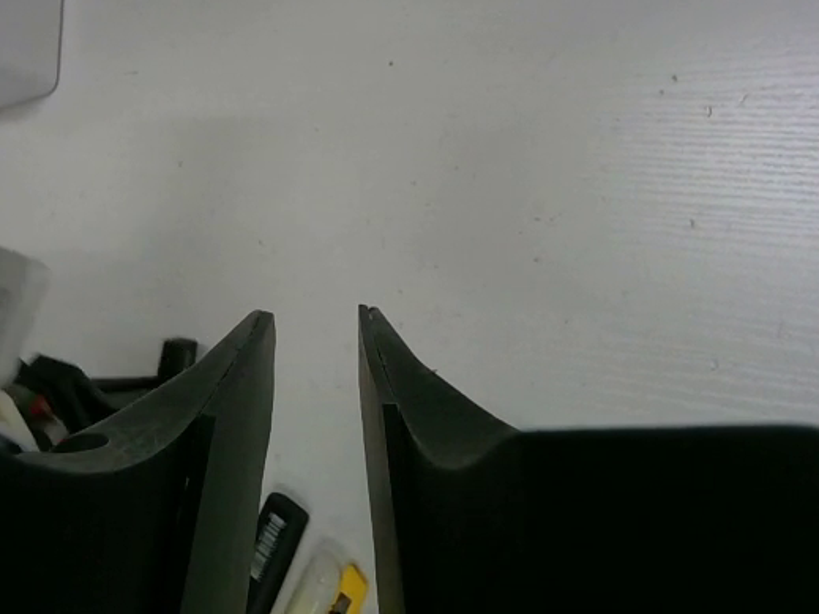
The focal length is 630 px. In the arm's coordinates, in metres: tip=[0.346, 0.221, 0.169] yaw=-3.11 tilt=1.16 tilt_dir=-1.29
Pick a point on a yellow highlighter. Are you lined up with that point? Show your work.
Yellow highlighter: at (354, 587)
Spot straight below the gripper: (494, 345)
Gap right in the image ≈ -0.072 m
Gap up in the image ≈ -0.107 m
Image right, in the arm's axes = (cos(yaw), sin(yaw)) = (cos(-3.11), sin(-3.11)) = (-1.000, -0.032)
Image up, in the arm's axes = (-sin(yaw), cos(yaw)) = (0.032, -1.000)
Move = gap right × image right + gap up × image up = -0.072 × (-1.000, -0.032) + (-0.107) × (0.032, -1.000) = (0.069, 0.109) m
Goal = tip + move = (0.346, 0.221) + (0.069, 0.109) = (0.415, 0.330) m
Length of the move = √(0.069² + 0.109²) = 0.129 m
Lined up (within 0.02 m)? 0.129 ≥ 0.02, so no
